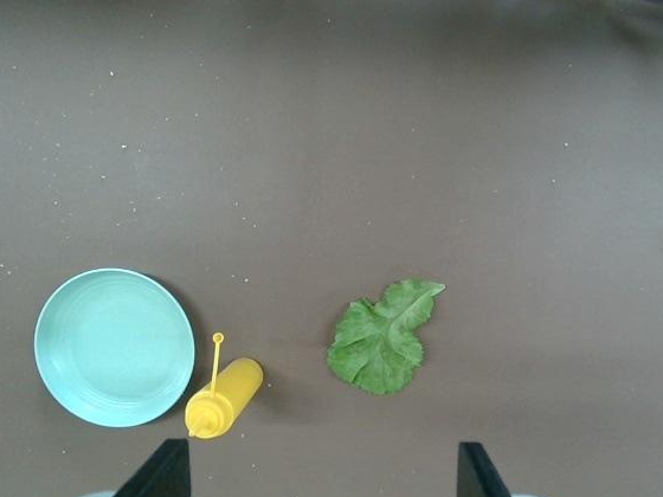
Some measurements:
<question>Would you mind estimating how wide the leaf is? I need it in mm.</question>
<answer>~100 millimetres.</answer>
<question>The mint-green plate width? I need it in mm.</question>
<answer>~198 millimetres.</answer>
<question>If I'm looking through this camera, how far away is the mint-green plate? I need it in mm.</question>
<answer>~577 millimetres.</answer>
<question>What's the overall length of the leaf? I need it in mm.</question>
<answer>~142 millimetres.</answer>
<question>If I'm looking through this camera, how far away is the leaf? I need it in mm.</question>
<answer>~573 millimetres.</answer>
